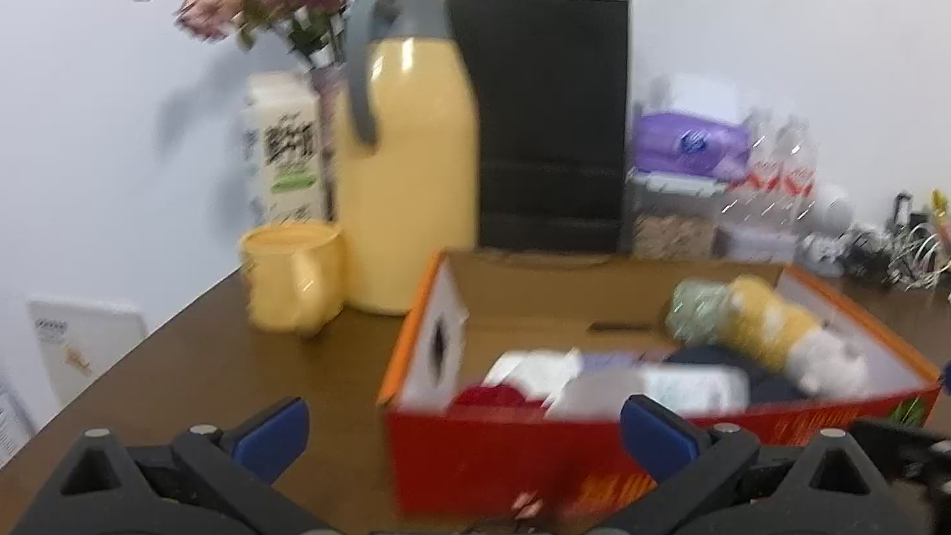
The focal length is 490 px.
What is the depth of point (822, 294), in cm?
32.5
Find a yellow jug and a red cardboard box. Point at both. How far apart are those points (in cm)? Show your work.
Yellow jug: pixel (405, 114), depth ≈ 39.2 cm
Red cardboard box: pixel (470, 460), depth ≈ 20.1 cm
Offset across the image ≈ 22.2 cm
Depth offset = 39.2 - 20.1 = 19.1 cm
Distance = √(offset across the image² + depth offset²) = √(22.2² + 19.1²) = 29.3 cm
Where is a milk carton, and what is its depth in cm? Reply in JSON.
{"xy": [281, 117], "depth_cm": 47.8}
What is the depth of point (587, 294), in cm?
41.0
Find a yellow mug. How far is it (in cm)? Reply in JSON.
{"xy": [292, 265], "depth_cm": 38.2}
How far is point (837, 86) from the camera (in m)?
0.551
